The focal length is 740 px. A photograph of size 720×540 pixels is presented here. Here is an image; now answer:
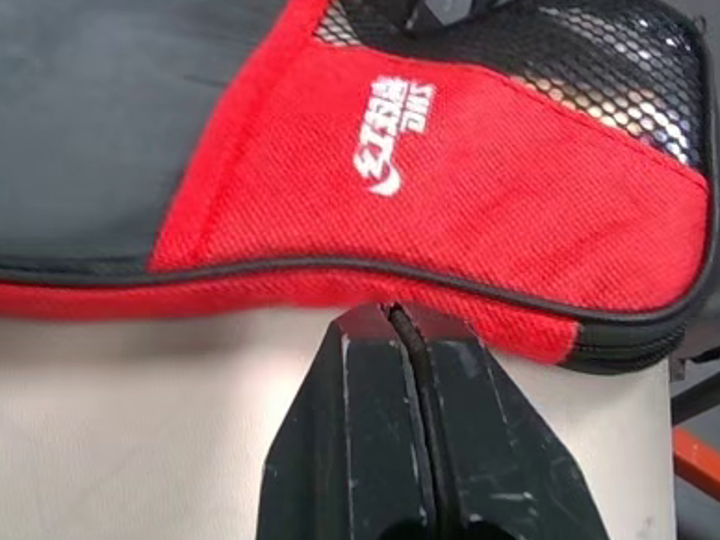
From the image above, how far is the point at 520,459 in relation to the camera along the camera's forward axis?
6.6 cm

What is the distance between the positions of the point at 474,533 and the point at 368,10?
0.577 feet

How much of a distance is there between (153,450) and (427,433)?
10.7cm

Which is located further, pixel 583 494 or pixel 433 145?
pixel 433 145

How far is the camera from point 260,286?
159 mm

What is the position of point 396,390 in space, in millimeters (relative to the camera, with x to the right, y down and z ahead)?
(3, 12, 71)

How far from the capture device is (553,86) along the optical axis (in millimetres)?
197

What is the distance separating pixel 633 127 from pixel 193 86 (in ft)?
0.375

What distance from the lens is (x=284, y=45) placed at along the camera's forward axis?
0.642 feet

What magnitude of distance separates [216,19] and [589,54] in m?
0.103

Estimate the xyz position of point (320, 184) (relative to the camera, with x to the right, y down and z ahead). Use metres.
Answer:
(-0.009, -0.020, 0.169)

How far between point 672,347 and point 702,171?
4.8cm

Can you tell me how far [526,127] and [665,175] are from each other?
0.037 meters

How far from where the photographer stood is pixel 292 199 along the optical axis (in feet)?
0.545

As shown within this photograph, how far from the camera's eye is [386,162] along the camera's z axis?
0.175 meters

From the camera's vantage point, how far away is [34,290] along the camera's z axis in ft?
0.481

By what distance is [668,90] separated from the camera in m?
0.203

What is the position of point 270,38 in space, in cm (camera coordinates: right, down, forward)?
(-2.4, -6.3, 19.7)

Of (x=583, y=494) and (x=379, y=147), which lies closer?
(x=583, y=494)

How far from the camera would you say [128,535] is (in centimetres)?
15.0
